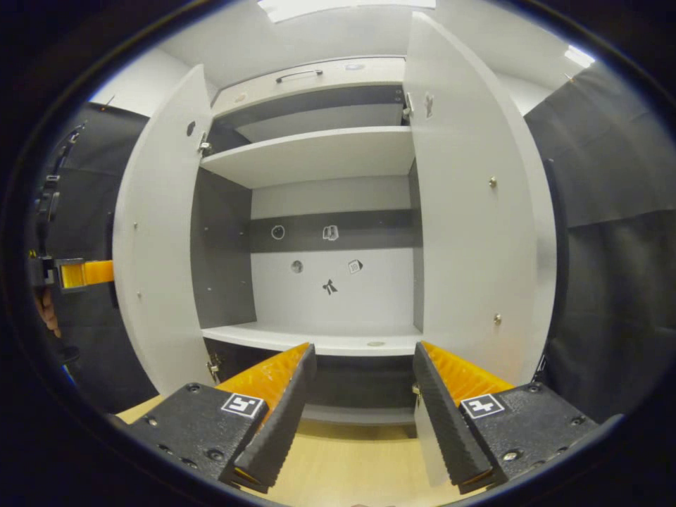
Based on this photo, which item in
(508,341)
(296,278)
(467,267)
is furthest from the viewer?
(296,278)

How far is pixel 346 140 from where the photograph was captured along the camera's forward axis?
1.280 ft

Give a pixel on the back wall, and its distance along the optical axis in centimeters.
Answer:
[334, 282], 62.4 centimeters

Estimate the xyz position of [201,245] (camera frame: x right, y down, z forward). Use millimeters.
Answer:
(-332, -24, 472)

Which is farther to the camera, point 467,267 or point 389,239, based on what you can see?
point 389,239

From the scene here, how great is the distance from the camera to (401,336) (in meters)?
0.446

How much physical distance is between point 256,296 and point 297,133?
57.4 centimetres

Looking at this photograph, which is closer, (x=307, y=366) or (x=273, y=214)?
(x=307, y=366)

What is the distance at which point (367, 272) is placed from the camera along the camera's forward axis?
0.602 meters

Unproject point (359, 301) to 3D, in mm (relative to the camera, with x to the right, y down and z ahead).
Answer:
(58, 151, 607)

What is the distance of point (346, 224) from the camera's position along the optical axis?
61.4 cm

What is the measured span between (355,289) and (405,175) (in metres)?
0.387

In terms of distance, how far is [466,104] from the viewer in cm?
11.7

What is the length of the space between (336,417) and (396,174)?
772mm

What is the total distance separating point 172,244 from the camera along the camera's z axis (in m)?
0.403

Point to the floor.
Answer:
(347, 465)

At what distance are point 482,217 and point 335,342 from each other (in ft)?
1.319

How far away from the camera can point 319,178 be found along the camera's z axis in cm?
60.5

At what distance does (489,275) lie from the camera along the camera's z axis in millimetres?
126
